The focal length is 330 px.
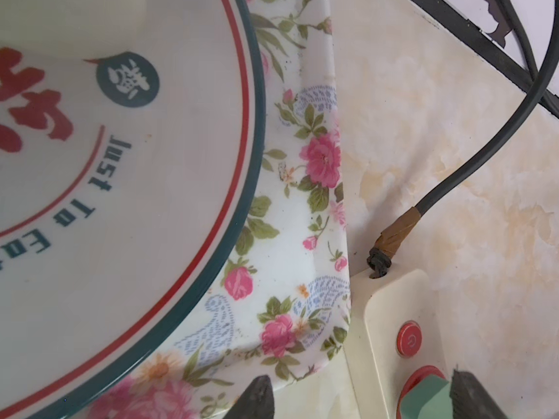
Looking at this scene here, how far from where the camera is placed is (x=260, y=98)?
131 mm

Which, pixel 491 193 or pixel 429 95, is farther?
pixel 491 193

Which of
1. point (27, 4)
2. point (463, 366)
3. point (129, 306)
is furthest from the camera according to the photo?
point (463, 366)

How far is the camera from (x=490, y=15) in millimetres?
232

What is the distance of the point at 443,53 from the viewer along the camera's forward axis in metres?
0.21

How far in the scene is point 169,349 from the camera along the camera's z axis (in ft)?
0.47

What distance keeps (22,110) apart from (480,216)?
25.0 centimetres

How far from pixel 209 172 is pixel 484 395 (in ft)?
0.37

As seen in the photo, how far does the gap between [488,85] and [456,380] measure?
0.756ft

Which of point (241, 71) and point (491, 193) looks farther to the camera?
point (491, 193)

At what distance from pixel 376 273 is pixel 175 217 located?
0.10 meters

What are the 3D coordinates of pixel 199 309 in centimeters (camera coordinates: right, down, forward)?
(-3.1, 3.9, 14.7)

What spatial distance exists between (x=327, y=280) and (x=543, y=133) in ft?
0.85

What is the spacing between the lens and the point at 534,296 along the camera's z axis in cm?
24.7

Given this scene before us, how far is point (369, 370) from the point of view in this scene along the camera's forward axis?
0.15 meters

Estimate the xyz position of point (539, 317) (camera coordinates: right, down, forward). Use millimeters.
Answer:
(233, 92, 249)

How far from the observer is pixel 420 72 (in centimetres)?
20.1

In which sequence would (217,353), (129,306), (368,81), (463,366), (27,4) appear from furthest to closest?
(463,366) > (368,81) > (217,353) > (129,306) > (27,4)

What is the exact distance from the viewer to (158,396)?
0.14m

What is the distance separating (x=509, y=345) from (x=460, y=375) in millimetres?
212

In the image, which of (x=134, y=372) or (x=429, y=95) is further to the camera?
(x=429, y=95)

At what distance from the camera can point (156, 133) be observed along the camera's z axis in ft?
0.44

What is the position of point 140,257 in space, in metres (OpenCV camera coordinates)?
(-0.046, 0.016, 0.128)
